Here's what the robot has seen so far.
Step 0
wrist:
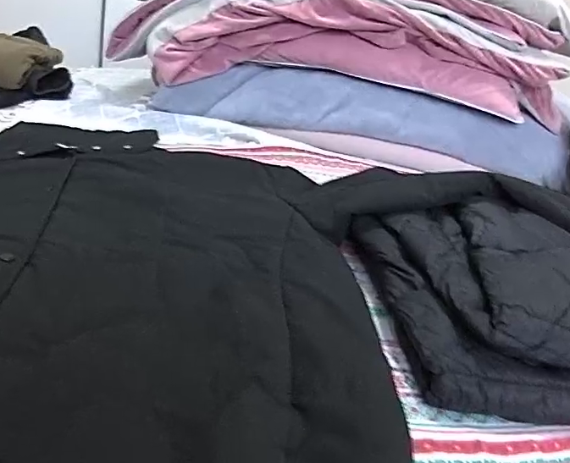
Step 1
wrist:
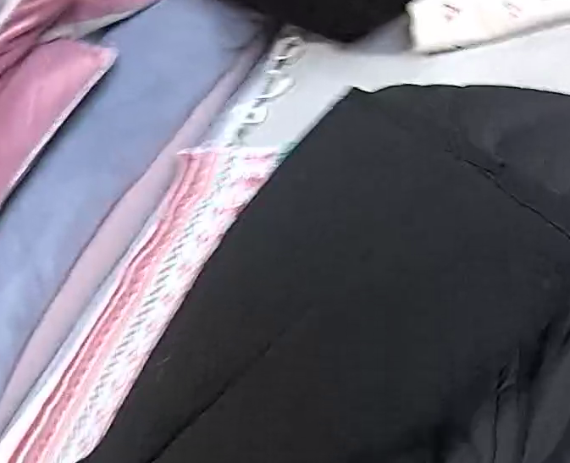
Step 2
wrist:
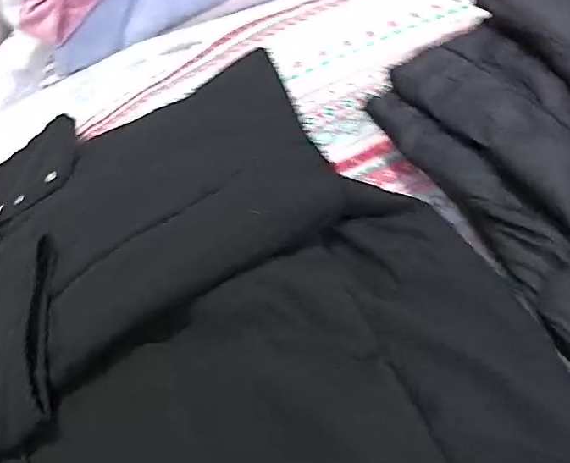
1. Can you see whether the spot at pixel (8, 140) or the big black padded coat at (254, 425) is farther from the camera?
The spot at pixel (8, 140)
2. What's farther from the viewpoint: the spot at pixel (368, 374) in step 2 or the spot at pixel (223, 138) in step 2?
The spot at pixel (223, 138) in step 2
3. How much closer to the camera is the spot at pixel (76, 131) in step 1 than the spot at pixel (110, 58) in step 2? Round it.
6in
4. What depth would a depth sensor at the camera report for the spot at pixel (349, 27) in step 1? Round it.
17in
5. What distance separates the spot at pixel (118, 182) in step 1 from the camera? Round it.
20in
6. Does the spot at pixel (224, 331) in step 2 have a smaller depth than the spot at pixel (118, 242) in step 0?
Yes
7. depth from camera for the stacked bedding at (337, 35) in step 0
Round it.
34in
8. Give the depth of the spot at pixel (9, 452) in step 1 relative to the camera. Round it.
18in
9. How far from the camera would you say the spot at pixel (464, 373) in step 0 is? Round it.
13in
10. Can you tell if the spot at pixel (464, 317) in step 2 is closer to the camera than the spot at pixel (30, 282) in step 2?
Yes
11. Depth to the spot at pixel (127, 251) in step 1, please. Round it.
21in
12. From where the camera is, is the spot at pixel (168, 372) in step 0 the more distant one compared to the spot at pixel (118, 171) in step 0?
No
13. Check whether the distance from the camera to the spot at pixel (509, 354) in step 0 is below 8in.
No
